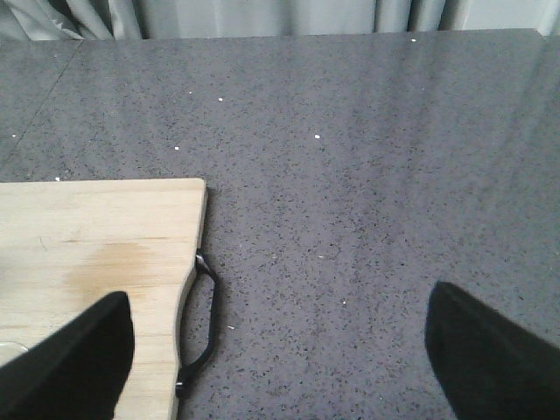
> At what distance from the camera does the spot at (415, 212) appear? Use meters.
0.390
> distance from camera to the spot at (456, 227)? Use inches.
14.8
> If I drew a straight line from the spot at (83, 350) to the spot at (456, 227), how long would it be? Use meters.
0.347
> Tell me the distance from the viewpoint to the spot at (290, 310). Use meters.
0.324
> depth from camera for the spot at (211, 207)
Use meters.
0.399
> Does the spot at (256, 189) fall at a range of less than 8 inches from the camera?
no
